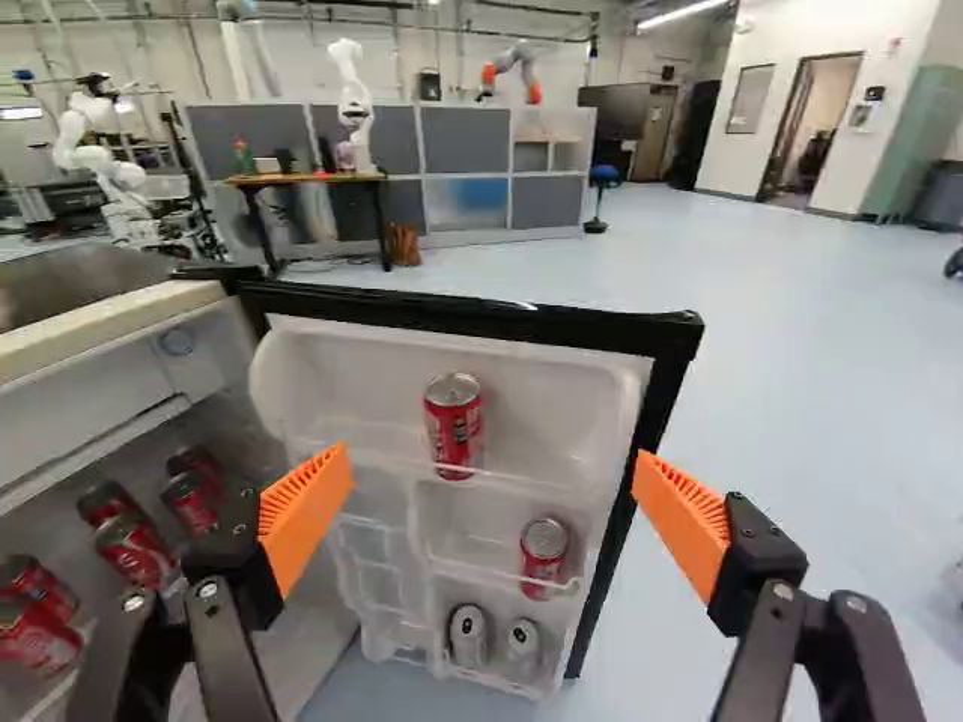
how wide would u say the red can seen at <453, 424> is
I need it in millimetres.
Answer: The red can seen at <453, 424>: about 52 millimetres.
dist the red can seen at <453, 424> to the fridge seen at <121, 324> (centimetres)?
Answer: They're about 31.3 centimetres apart.
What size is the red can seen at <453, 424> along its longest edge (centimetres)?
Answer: Probably 11.1 centimetres.
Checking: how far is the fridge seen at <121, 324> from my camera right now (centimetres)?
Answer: Around 31.7 centimetres.
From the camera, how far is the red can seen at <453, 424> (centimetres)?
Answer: Close to 33.8 centimetres.
